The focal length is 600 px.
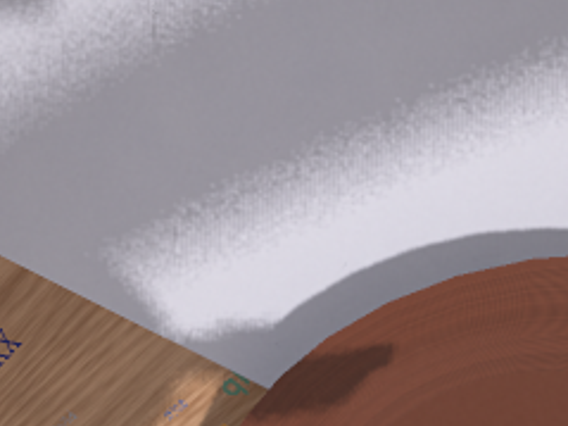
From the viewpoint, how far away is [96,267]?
21.0cm

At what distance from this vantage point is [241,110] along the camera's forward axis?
0.19 meters

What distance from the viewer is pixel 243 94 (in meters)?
0.19

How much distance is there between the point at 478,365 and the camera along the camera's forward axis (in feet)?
0.68

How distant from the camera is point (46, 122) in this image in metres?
0.19

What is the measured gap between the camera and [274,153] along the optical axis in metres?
0.19

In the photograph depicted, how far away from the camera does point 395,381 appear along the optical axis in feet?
0.69
